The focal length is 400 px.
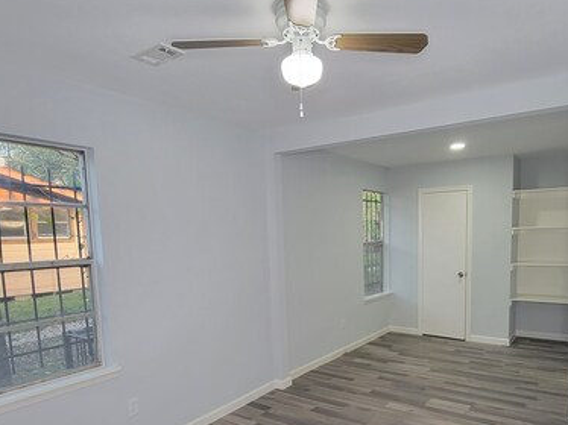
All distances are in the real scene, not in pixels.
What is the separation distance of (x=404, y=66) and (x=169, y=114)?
1799mm

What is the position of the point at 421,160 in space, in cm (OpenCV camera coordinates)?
(193, -69, 551)

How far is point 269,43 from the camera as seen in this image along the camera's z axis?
1778 millimetres

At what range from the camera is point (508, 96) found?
107 inches

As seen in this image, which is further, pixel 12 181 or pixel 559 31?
pixel 12 181

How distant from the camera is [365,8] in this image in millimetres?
1895

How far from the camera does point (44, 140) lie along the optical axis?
8.79 ft

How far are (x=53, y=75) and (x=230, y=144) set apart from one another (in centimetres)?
140

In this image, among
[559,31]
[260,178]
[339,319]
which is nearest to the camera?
[559,31]

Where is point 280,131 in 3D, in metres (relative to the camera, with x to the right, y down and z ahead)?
(0.00, -0.74, 4.01)

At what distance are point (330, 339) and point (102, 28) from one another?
387cm

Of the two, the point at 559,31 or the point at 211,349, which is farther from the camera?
the point at 211,349

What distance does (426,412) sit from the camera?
3.19 metres

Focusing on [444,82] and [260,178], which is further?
[260,178]

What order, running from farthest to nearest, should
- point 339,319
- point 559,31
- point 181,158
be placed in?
1. point 339,319
2. point 181,158
3. point 559,31

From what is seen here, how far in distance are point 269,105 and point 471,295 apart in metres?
3.94

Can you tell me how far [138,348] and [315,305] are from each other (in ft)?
7.14

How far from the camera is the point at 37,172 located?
274cm

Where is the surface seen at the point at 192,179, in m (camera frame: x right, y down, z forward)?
(-0.71, -0.23, 3.44)

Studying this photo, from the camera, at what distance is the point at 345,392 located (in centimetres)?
376

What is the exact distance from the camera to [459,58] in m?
2.34

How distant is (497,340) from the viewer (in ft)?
16.5

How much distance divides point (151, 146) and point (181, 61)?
2.89 feet
